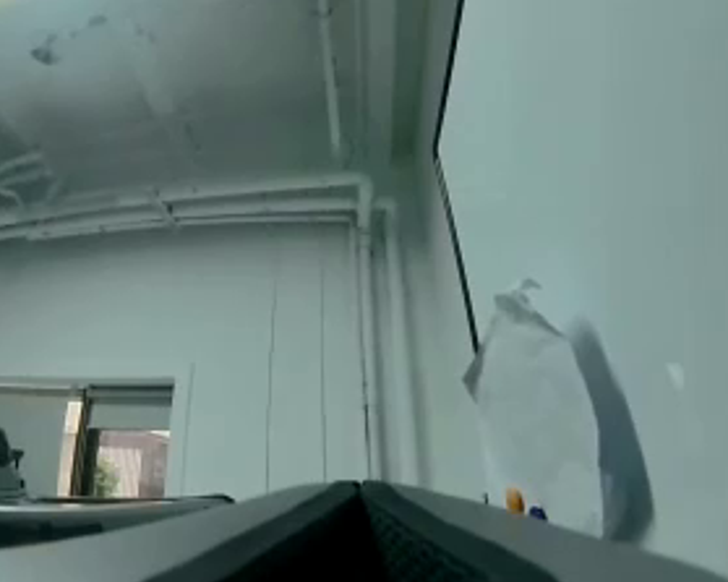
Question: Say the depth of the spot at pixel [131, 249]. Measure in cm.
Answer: 258.9 centimetres

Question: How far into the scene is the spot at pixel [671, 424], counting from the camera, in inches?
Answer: 6.8 inches

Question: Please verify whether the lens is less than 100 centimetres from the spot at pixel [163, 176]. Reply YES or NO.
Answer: NO

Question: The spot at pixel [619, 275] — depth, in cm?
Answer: 21.8 centimetres

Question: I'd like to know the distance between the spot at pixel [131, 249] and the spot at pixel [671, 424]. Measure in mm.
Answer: 3056 millimetres

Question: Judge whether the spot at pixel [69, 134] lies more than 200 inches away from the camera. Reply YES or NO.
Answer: NO

